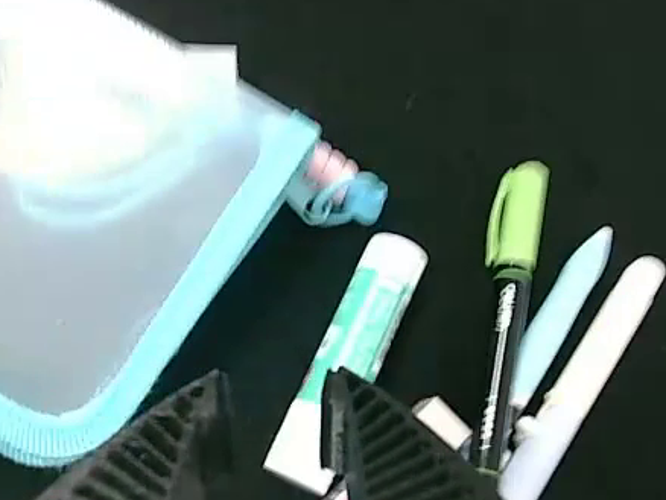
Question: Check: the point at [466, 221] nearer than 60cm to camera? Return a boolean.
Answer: true

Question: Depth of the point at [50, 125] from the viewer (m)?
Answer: About 0.220m from the camera.

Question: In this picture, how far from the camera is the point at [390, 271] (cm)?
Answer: Maybe 20.8cm.

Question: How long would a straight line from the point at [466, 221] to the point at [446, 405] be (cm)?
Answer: About 6.3cm apart.

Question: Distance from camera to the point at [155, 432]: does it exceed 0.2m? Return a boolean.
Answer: false

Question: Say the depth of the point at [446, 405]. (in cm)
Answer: It's about 21.8cm away.

